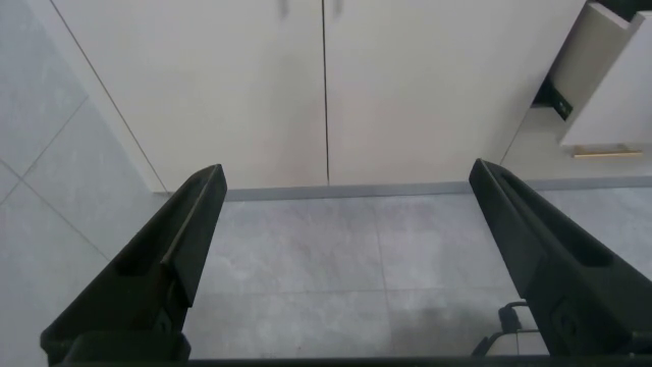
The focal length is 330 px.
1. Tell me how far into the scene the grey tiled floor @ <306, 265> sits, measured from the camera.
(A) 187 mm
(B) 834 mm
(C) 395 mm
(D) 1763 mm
(B) 834 mm
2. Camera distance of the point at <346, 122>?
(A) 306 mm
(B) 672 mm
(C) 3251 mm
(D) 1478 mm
(B) 672 mm
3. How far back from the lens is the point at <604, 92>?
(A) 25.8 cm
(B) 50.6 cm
(B) 50.6 cm
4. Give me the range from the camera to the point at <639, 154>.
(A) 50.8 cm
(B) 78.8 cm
(B) 78.8 cm
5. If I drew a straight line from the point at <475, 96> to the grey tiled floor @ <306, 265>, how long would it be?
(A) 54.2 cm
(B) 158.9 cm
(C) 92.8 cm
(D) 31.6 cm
(A) 54.2 cm
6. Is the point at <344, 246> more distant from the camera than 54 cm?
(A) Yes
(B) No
(A) Yes
